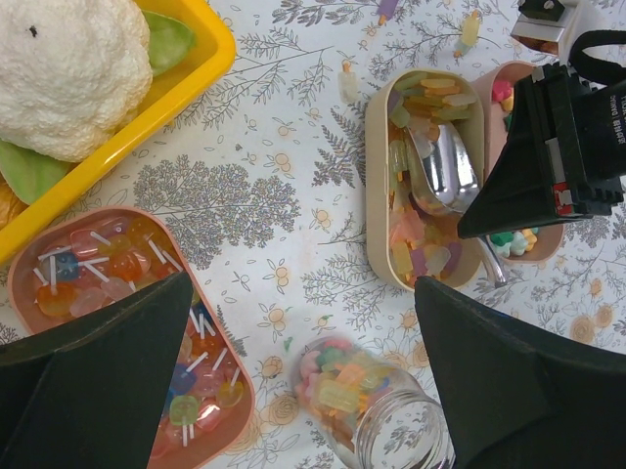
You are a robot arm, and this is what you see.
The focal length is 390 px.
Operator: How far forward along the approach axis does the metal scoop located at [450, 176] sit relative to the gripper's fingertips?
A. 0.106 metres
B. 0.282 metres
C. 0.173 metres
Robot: C. 0.173 metres
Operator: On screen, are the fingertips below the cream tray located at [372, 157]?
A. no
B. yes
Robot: B. yes
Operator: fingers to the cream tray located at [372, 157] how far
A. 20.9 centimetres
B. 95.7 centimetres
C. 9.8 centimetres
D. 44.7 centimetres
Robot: A. 20.9 centimetres
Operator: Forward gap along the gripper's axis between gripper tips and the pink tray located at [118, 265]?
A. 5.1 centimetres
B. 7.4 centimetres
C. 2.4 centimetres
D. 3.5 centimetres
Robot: B. 7.4 centimetres
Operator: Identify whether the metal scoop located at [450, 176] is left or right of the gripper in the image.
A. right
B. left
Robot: A. right
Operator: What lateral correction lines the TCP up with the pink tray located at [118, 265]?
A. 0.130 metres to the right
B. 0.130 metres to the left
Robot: B. 0.130 metres to the left
